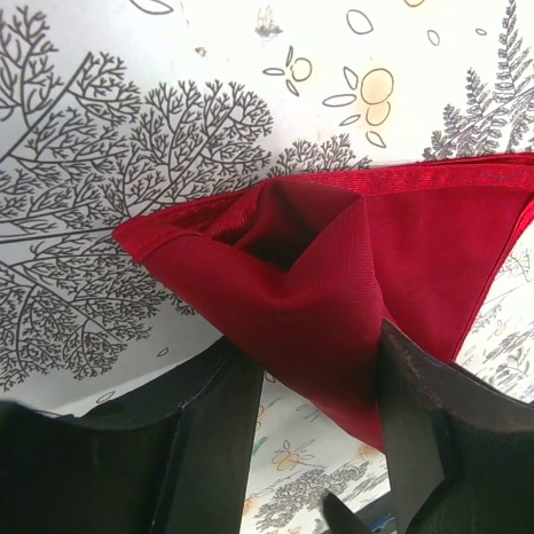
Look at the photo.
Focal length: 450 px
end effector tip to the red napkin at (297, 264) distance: 4 cm
